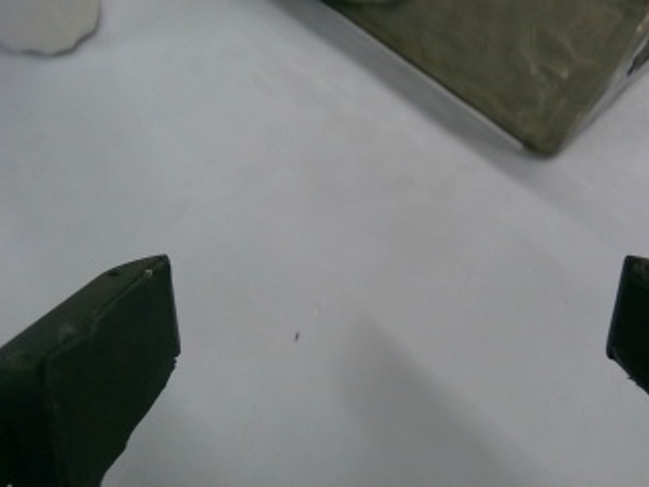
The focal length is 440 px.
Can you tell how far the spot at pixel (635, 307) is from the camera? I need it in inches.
Approx. 2.9 in

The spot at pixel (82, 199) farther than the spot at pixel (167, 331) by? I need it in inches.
Approx. 4.0 in

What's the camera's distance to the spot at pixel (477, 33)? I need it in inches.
Approx. 7.1 in

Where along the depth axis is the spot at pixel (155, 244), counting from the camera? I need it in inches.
Approx. 6.8 in

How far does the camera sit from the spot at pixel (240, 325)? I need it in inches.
Approx. 6.2 in

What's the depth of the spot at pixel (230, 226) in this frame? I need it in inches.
Approx. 7.0 in

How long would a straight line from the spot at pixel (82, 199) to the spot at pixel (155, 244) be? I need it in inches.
Approx. 1.5 in

